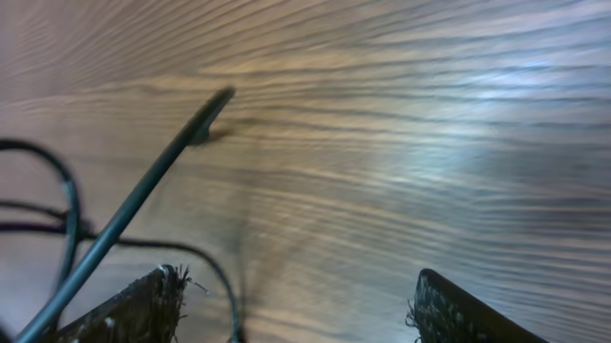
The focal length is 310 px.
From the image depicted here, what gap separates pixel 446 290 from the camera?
77 millimetres

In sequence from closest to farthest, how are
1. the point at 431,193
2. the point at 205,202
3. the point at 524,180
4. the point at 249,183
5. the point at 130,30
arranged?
the point at 524,180, the point at 431,193, the point at 249,183, the point at 205,202, the point at 130,30

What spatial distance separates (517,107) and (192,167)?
21.3 cm

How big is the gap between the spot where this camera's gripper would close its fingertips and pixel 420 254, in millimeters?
82

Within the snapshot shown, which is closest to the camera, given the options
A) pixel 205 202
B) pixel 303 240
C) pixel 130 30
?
pixel 303 240

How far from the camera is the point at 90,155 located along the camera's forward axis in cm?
34.4

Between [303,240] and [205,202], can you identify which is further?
[205,202]

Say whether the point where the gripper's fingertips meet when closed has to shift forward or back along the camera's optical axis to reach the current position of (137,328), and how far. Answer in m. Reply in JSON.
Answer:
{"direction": "back", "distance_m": 0.027}

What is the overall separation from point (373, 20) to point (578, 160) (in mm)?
108

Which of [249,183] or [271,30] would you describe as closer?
[271,30]

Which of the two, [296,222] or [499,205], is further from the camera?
[296,222]

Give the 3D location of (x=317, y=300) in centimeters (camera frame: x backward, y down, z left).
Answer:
(-18.9, 8.0, -0.9)

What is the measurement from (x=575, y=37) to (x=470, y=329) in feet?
0.386

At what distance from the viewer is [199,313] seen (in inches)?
10.06

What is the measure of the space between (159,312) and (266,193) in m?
0.129

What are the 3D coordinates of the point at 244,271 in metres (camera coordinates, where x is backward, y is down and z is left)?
(-0.221, 0.073, 0.042)

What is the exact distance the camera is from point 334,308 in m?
0.182

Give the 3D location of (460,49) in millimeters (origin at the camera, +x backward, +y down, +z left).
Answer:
(-136, -54, -70)

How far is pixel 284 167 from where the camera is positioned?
195mm

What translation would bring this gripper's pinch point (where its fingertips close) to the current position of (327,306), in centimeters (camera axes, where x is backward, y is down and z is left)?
(-9.0, 4.7, -1.5)

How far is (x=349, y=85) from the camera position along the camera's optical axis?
0.166 m

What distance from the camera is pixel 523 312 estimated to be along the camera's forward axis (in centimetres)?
13.1

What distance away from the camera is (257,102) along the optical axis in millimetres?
203

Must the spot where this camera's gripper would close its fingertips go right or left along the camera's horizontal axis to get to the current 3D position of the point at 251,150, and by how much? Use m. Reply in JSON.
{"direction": "left", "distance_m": 0.034}

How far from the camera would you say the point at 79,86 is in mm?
346

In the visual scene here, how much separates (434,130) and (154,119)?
230 mm

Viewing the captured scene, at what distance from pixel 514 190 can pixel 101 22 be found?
0.376m
